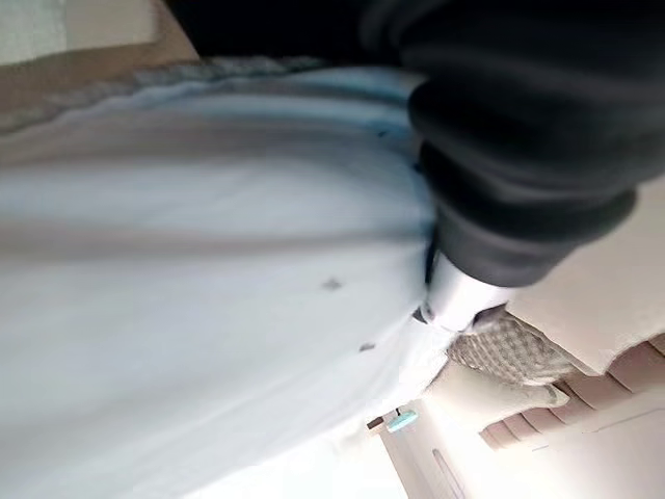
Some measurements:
From where the picture was taken, the point at [576, 20] is about 0.09 m away.
From where the picture was taken, the point at [562, 37] is about 0.10 m away.
From where the picture was taken, the point at [84, 224] is about 0.14 m away.
From where the picture was taken, the point at [555, 32] is about 0.10 m away.
From where the picture was taken, the point at [590, 131] is about 0.11 m away.
